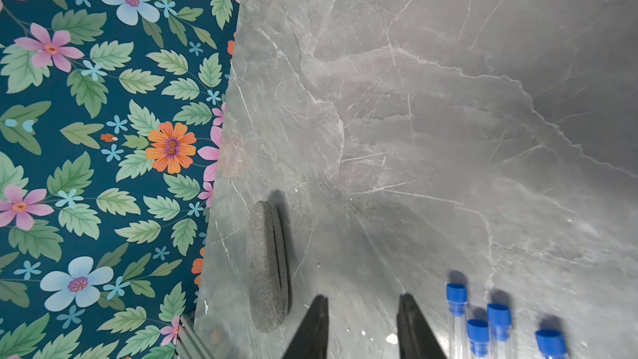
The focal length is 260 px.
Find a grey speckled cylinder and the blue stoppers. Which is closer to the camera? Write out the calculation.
Grey speckled cylinder: at (267, 268), depth: about 34.0 cm
Blue stoppers: at (499, 316), depth: about 18.6 cm
Depths: 18.6 < 34.0
Closer to the camera: blue stoppers
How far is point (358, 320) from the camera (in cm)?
27.9
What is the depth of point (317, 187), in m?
0.348
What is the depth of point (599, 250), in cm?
16.5
